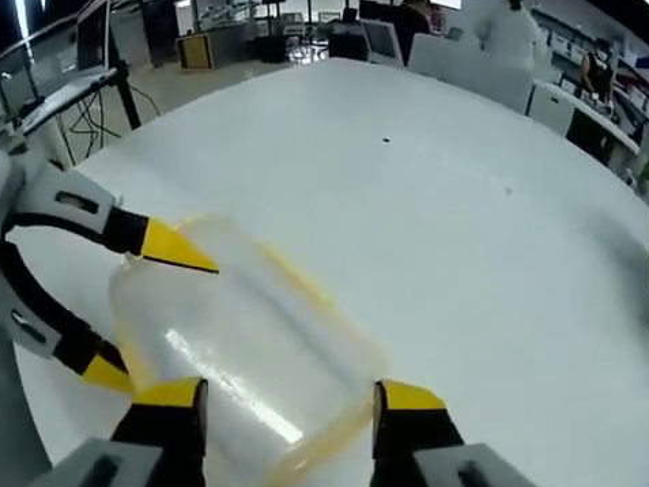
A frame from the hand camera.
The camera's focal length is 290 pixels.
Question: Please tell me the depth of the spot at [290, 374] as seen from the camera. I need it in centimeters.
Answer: 18.0 cm

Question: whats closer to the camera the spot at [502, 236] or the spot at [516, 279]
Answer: the spot at [516, 279]

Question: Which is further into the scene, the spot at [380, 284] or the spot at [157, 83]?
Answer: the spot at [157, 83]

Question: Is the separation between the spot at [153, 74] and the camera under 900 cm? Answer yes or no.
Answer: yes

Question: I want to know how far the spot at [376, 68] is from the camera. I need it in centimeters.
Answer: 84.9 cm

